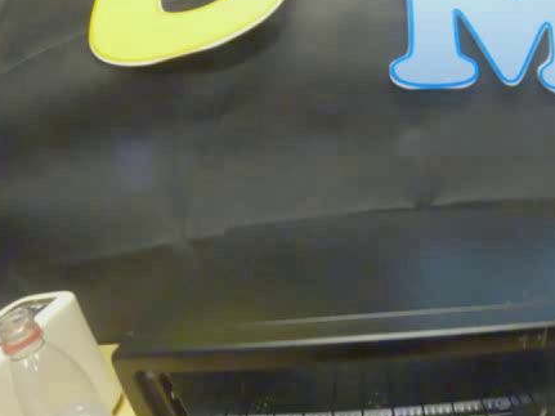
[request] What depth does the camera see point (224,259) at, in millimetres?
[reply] 349 millimetres.
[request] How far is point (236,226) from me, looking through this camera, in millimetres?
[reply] 546 millimetres.
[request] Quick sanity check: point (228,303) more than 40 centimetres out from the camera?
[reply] No.
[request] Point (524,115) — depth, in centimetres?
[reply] 46.4 centimetres.
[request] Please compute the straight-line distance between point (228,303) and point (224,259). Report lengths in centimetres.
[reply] 10.5 centimetres.
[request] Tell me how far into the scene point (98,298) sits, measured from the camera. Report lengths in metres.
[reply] 0.609 metres.
